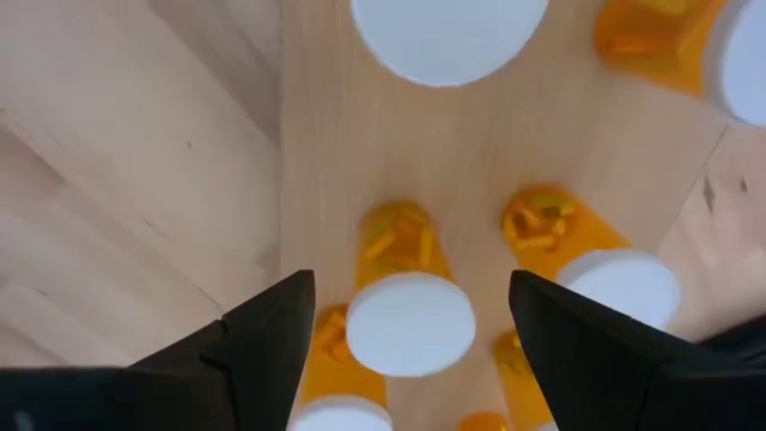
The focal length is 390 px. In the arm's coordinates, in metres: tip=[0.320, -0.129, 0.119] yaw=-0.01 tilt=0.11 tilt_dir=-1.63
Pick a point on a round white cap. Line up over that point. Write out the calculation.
Round white cap: pixel (411, 323)
Where the gripper would land: (403, 180)
Gap right in the picture ≈ 0.000 m
Gap up in the picture ≈ -0.026 m
Picture right, in the arm's axes = (cos(yaw), sin(yaw)) = (cos(-0.01), sin(-0.01)) = (1.000, -0.010)
Picture up, in the arm's axes = (-sin(yaw), cos(yaw)) = (0.010, 1.000)
Move = gap right · picture right + gap up · picture up = 0.000 · (1.000, -0.010) + (-0.026) · (0.010, 1.000) = (0.000, -0.026) m
Target = tip + move = (0.320, -0.129) + (0.000, -0.026) = (0.320, -0.155) m
Length of the move = √(0.000² + (-0.026)²) = 0.026 m
Lined up already (within 0.02 m)? 0.026 ≥ 0.02, so no
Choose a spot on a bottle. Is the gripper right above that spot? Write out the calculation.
Bottle: pixel (687, 43)
Where the gripper would land: (403, 180)
Gap right in the picture ≈ 0.074 m
Gap up in the picture ≈ 0.062 m
Picture right, in the arm's axes = (cos(yaw), sin(yaw)) = (cos(-0.01), sin(-0.01)) = (1.000, -0.010)
Picture up, in the arm's axes = (-sin(yaw), cos(yaw)) = (0.010, 1.000)
Move = gap right · picture right + gap up · picture up = 0.074 · (1.000, -0.010) + 0.062 · (0.010, 1.000) = (0.075, 0.061) m
Target = tip + move = (0.320, -0.129) + (0.075, 0.061) = (0.395, -0.068) m
Length of the move = √(0.075² + 0.061²) = 0.097 m
Lined up (within 0.02 m)? 0.097 ≥ 0.02, so no
